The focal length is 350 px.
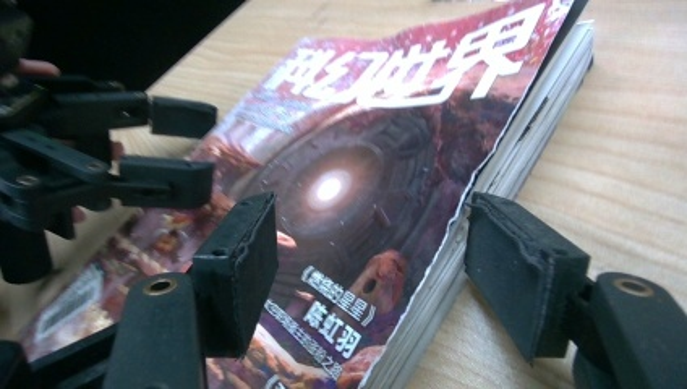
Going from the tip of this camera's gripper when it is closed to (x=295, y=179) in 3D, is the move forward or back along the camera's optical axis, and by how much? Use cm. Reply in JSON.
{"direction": "forward", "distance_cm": 5.1}

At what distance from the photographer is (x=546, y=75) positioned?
0.123 meters

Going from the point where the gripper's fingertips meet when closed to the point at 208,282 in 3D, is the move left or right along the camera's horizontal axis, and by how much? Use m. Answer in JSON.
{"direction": "left", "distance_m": 0.035}

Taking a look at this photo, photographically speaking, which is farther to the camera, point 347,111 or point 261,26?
point 261,26

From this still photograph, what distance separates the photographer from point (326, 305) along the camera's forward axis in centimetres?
11.4

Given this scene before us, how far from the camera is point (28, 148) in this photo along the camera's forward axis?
0.142 meters

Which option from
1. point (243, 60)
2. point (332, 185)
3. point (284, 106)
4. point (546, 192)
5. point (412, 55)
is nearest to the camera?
point (546, 192)

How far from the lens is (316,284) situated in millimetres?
121

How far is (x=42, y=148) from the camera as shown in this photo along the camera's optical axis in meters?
0.144

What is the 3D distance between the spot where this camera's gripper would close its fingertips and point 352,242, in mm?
18

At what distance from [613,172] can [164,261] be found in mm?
189

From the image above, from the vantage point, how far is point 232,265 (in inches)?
2.65

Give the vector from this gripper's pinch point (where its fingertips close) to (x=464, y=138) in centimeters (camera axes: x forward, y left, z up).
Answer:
(1.1, -3.4, 2.6)

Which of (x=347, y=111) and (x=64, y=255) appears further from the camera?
(x=64, y=255)

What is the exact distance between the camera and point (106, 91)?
0.207 meters

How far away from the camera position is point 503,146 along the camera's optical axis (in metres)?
0.117

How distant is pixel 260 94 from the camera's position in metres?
0.232

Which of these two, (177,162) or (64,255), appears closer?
(177,162)

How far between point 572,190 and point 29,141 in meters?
0.210

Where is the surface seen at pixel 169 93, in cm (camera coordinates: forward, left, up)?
(33.3, 16.5, 9.6)

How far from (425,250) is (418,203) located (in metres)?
0.019

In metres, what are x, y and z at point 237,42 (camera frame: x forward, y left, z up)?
(0.336, 0.101, 0.145)

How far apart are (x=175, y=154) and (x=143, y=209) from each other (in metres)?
0.062

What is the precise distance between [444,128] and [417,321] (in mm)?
70

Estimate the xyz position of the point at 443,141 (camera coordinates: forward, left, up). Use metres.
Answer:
(0.129, -0.037, 0.019)

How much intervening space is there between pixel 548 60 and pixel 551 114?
0.76 inches

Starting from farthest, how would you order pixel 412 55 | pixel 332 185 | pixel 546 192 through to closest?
pixel 412 55, pixel 332 185, pixel 546 192
